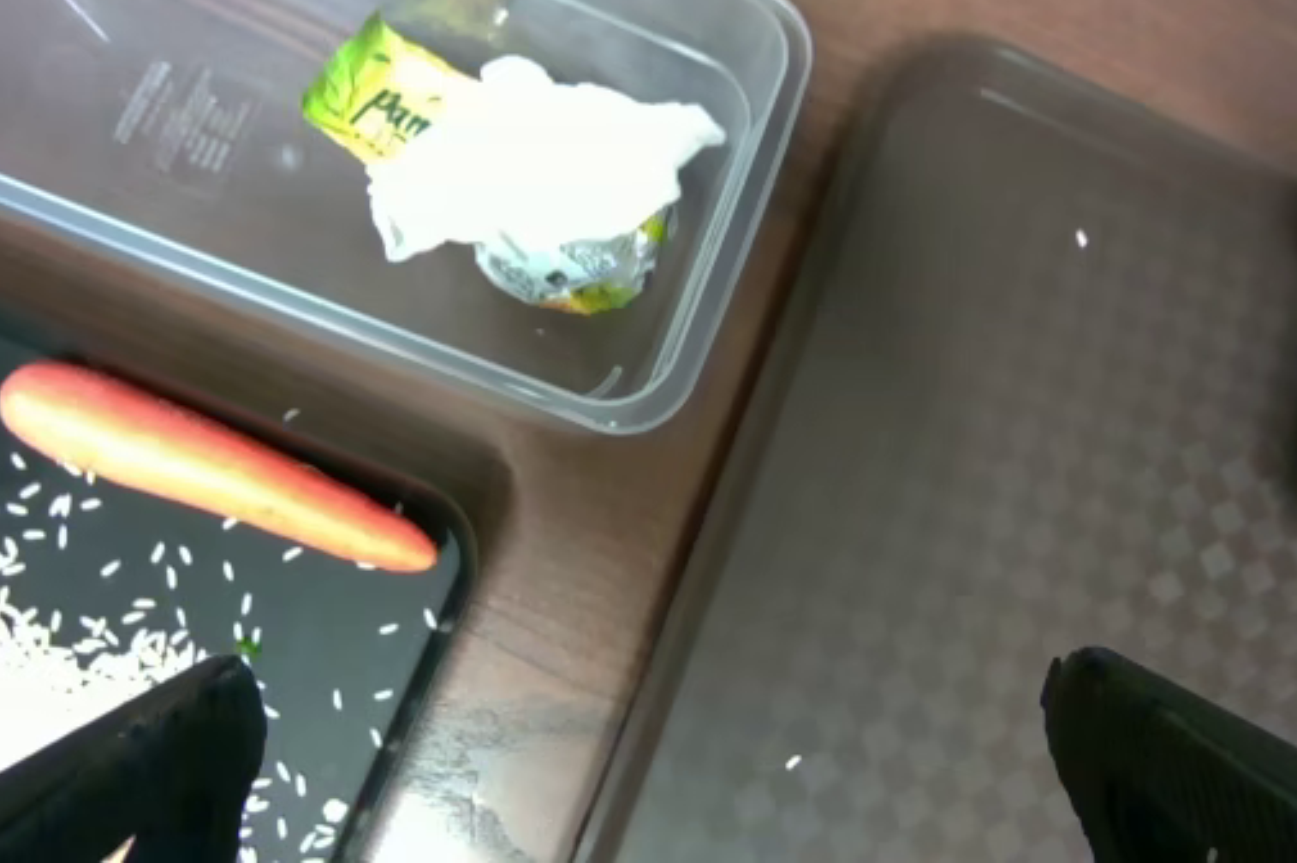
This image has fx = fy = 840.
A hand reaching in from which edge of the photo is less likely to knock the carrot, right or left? Right
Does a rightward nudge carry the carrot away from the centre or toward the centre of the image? Toward the centre
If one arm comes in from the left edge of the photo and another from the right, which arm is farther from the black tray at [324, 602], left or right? Right
